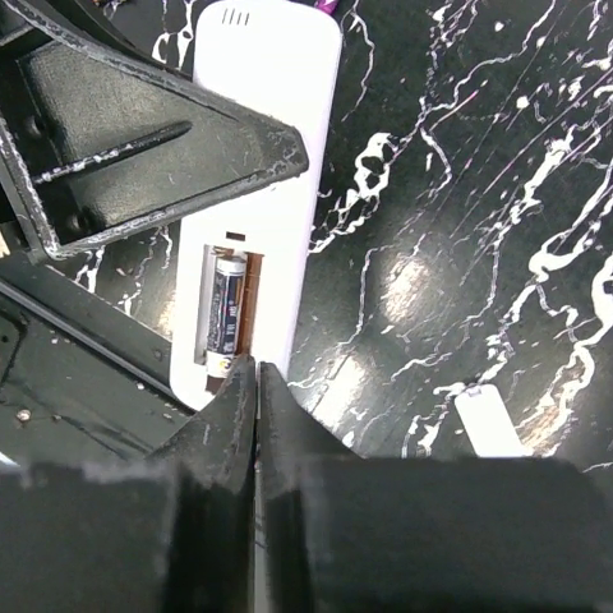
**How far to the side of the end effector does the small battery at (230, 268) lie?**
Best guess: 1.0 cm to the left.

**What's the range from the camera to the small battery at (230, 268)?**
Around 16.7 cm.

